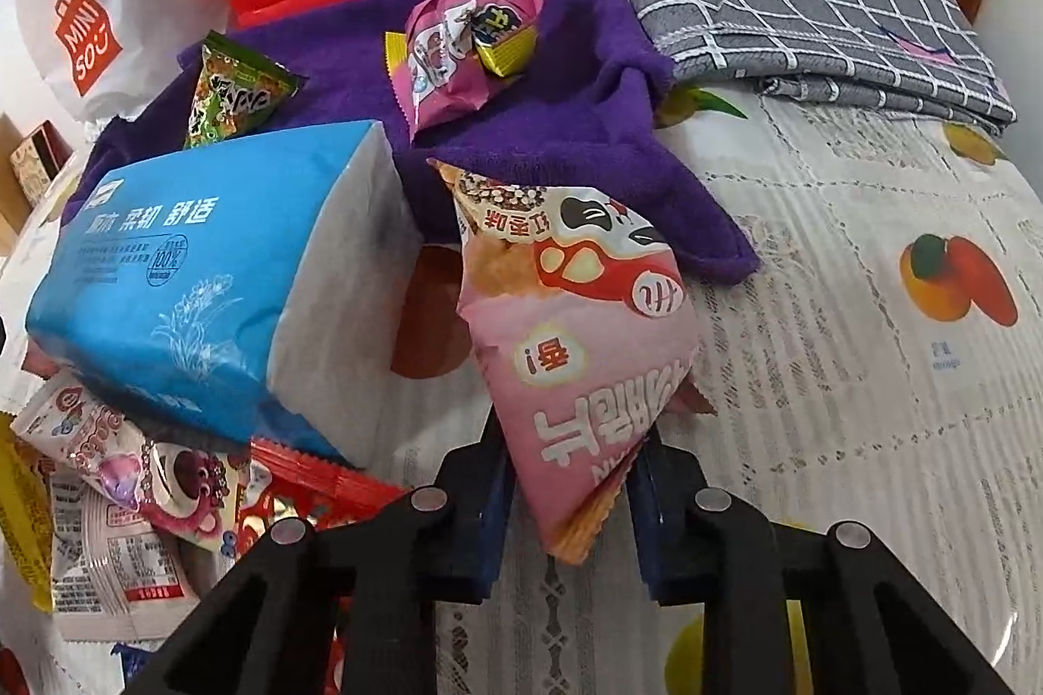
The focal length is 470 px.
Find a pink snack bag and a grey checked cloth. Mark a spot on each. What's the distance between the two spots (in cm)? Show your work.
Pink snack bag: pixel (576, 308), depth ≈ 9.3 cm
Grey checked cloth: pixel (820, 0), depth ≈ 25.0 cm
Offset in the image plane ≈ 27.5 cm
Depth offset = 25.0 − 9.3 = 15.7 cm
Straight-line distance = √(offset in the image plane² + depth offset²) = √(27.5² + 15.7²) = 31.7 cm
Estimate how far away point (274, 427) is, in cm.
9.5
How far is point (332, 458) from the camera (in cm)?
11.0
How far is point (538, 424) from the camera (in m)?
0.086
